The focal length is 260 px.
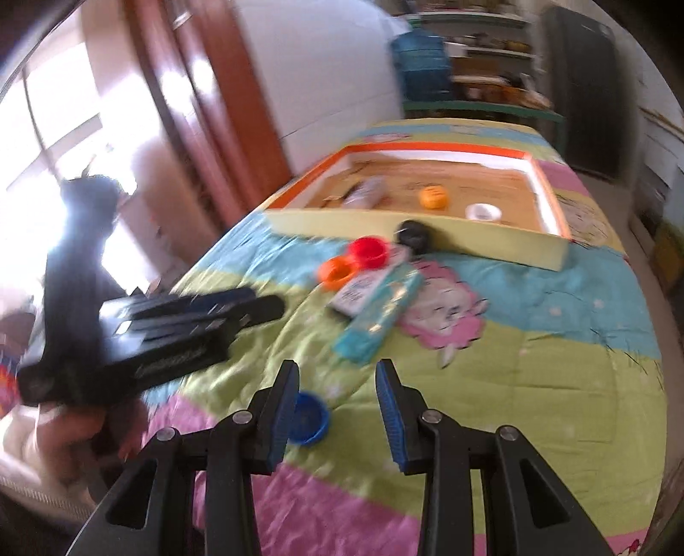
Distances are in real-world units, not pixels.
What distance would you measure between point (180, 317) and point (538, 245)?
245 millimetres

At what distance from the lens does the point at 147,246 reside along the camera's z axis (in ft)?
3.94

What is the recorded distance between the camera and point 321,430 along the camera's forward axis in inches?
5.01

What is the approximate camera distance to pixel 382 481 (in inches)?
4.16

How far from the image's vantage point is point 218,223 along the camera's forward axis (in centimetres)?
53.6

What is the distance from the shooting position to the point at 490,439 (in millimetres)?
68

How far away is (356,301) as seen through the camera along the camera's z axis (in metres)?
0.18

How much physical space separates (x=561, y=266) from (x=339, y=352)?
0.20 m

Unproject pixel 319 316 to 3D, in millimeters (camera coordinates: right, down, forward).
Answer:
(-15, 13, 191)

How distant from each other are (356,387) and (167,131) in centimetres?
57.7

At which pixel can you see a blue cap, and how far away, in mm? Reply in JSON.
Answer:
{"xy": [308, 418], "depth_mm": 135}

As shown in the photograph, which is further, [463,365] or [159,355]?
[463,365]

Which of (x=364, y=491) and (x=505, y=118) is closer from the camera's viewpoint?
(x=364, y=491)

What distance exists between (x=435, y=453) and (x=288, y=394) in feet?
0.20

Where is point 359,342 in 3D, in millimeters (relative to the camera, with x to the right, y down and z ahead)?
(12, 26, 155)

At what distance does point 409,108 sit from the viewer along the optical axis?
3.245 ft

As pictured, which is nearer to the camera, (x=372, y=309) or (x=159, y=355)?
(x=159, y=355)

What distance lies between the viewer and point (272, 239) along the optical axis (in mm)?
286
